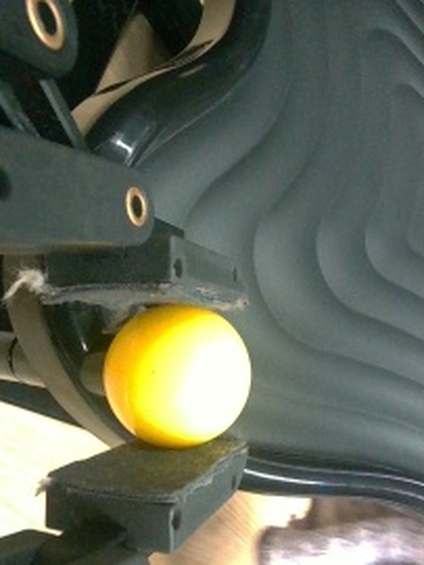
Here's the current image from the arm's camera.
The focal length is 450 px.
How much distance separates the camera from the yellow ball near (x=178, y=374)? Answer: 8.5 cm
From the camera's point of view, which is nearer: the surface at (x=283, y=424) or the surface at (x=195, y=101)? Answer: the surface at (x=195, y=101)
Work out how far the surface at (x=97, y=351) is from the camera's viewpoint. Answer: 9.7 cm
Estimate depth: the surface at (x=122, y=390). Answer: 8.6 cm
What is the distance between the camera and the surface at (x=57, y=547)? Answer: 6.5 cm
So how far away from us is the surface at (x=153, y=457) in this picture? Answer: 8.7 cm
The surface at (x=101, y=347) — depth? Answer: 9.8 cm
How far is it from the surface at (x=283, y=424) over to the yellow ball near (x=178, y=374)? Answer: 9.1 cm
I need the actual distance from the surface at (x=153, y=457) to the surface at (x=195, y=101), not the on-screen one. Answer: 9.9 cm
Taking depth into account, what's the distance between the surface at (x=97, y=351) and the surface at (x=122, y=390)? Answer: 1.5 cm
